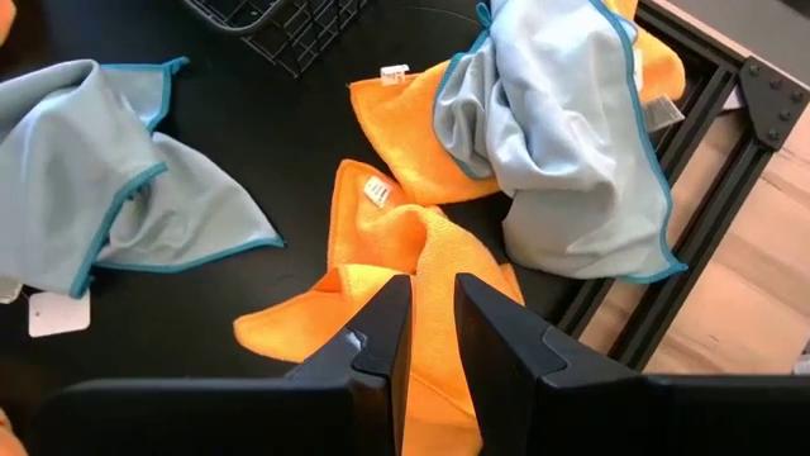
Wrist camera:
(1) which way to nudge the arm for the blue-grey cloth at (556, 114), left or right
Return JSON.
Solution: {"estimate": "right"}
(2) Q: how far are the fingertips from the orange cloth at (418, 253)? Report lengths in meters. Return JSON.
Solution: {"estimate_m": 0.193}
(3) Ignoring left-right and up-down, how far ahead of the fingers along the approach axis is the blue-grey cloth at (556, 114)? Report lengths in meters. Return JSON.
Solution: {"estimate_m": 0.179}
